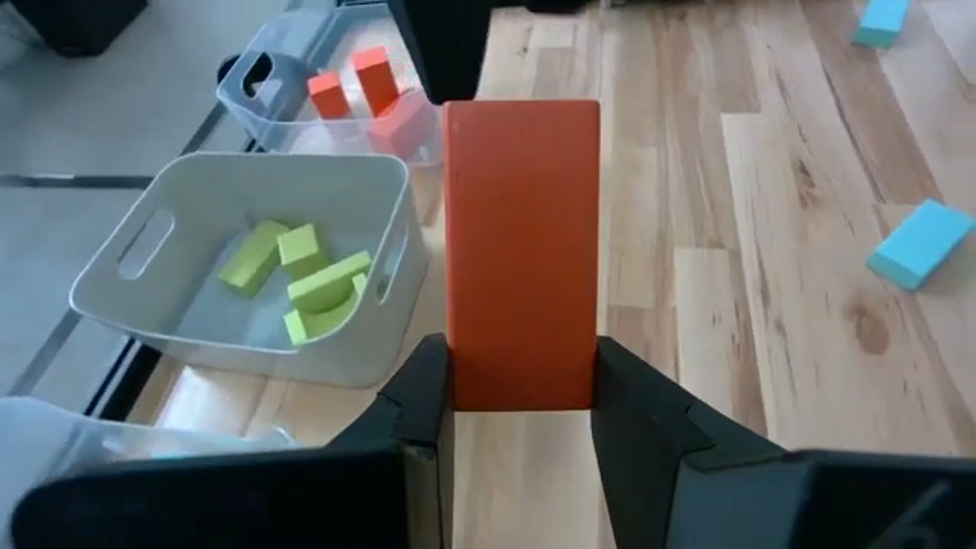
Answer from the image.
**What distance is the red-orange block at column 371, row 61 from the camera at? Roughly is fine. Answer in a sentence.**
The depth at the red-orange block at column 371, row 61 is 42 centimetres.

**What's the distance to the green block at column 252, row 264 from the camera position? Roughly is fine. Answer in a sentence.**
Judging by eye, the green block at column 252, row 264 is 37 centimetres from the camera.

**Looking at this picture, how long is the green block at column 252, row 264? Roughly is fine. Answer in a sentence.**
Measured end to end, the green block at column 252, row 264 is approximately 6 centimetres.

